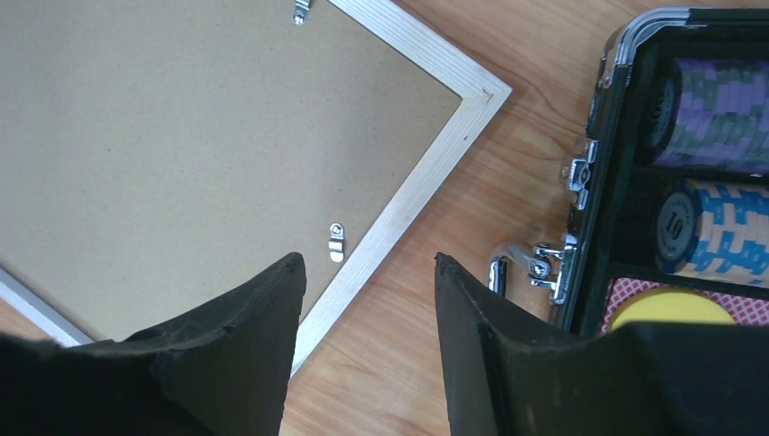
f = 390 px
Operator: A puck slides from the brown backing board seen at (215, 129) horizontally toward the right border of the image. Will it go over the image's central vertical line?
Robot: yes
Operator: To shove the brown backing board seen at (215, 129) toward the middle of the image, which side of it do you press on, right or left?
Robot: left
